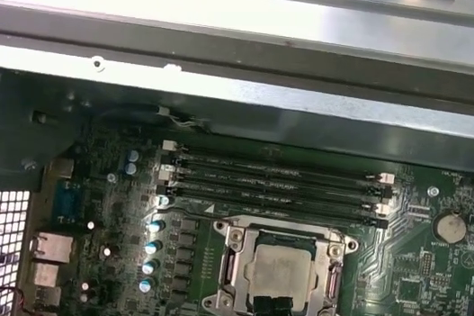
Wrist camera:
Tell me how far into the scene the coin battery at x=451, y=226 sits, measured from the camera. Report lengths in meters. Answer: Its depth is about 0.25 meters.
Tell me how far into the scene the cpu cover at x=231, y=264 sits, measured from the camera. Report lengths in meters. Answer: Its depth is about 0.25 meters.
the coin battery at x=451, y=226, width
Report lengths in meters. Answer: About 0.02 meters, judging by the image.
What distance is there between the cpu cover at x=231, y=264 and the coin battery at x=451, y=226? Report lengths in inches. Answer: That's roughly 6 inches.
